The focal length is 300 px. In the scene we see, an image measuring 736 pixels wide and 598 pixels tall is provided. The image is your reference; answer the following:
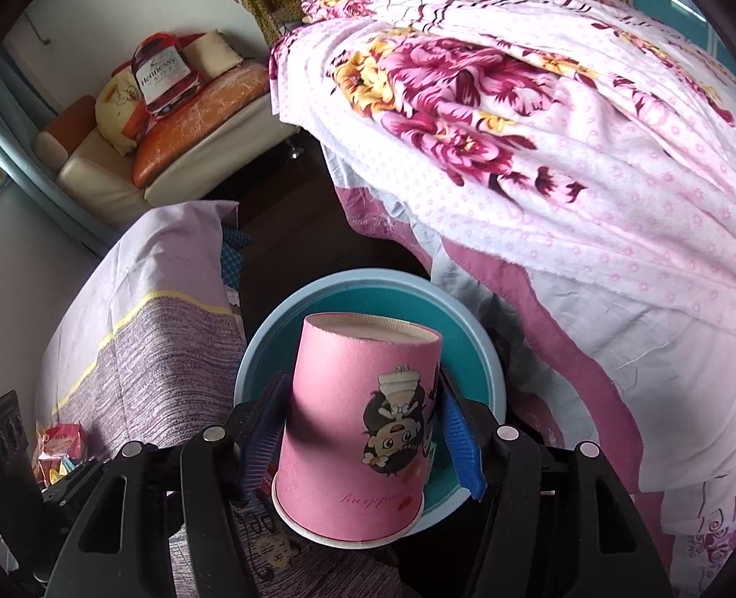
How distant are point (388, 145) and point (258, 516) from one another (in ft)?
1.14

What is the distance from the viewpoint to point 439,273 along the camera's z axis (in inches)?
13.36

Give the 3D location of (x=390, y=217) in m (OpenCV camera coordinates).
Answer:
(0.040, -0.145, 0.512)

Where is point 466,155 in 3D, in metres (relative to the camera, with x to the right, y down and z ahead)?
(0.064, -0.093, 0.170)

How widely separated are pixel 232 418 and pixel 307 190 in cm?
108.6

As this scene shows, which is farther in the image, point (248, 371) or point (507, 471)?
point (248, 371)

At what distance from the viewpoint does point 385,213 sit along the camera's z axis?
528mm

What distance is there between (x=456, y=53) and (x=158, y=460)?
323 millimetres

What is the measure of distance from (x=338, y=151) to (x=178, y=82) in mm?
1059

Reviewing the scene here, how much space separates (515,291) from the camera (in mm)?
235

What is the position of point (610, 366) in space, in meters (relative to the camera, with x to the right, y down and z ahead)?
(0.171, 0.047, 0.154)

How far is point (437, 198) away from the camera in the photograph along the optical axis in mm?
231

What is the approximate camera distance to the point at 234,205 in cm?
45.4

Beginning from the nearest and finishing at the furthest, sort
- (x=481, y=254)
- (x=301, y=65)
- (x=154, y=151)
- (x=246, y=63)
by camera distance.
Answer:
(x=481, y=254) < (x=301, y=65) < (x=154, y=151) < (x=246, y=63)

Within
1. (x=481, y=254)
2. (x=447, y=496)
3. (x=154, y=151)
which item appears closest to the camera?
(x=447, y=496)

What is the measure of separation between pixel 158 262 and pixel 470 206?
1.128ft

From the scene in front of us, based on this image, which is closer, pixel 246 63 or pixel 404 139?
pixel 404 139

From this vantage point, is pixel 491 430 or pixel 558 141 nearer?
pixel 491 430

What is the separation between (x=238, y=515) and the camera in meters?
0.17

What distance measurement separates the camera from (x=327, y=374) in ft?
0.30

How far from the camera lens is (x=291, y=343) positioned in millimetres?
289

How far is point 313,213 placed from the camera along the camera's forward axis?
1.00 metres

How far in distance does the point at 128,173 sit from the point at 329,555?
126.0 centimetres
